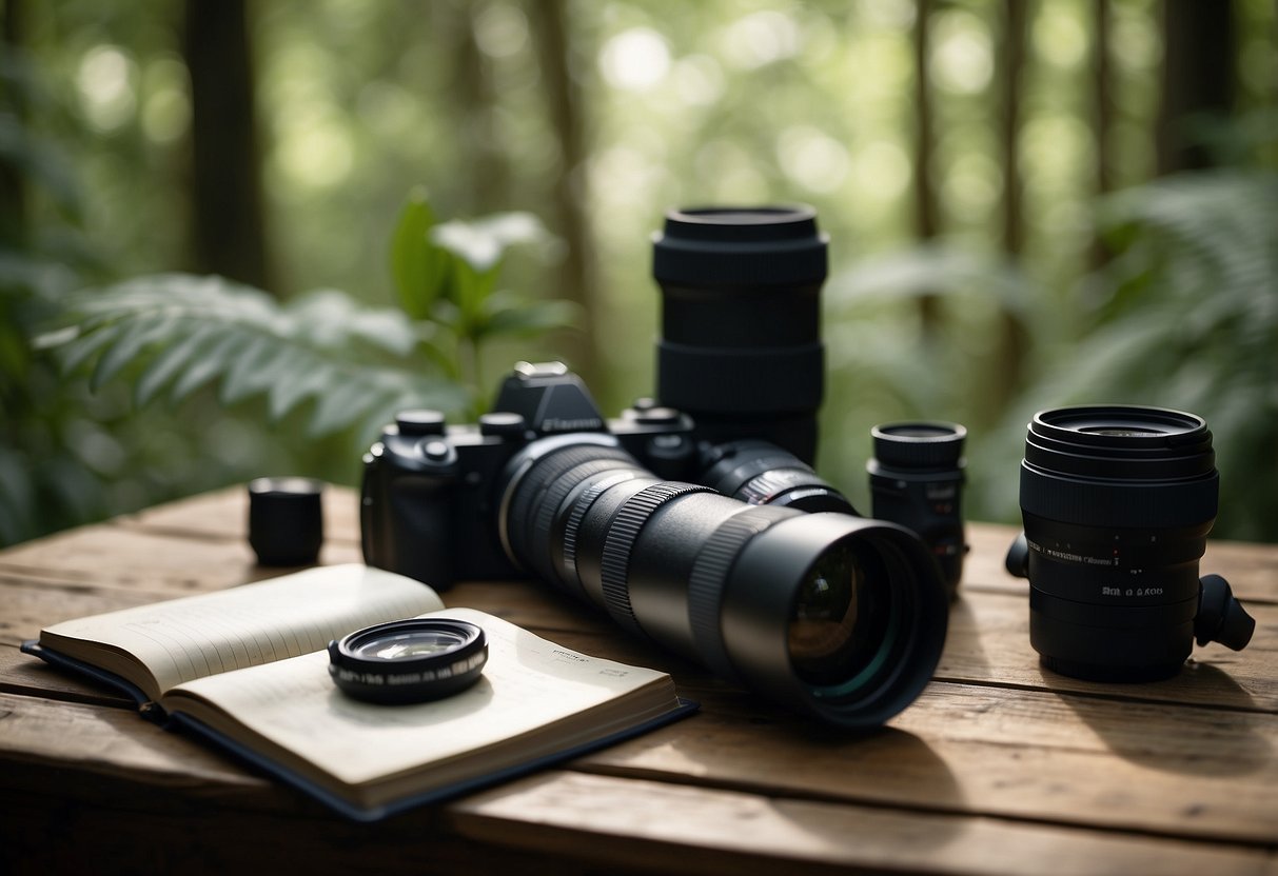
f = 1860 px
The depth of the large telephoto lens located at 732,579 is 635 mm.
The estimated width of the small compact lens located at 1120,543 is 75 mm.
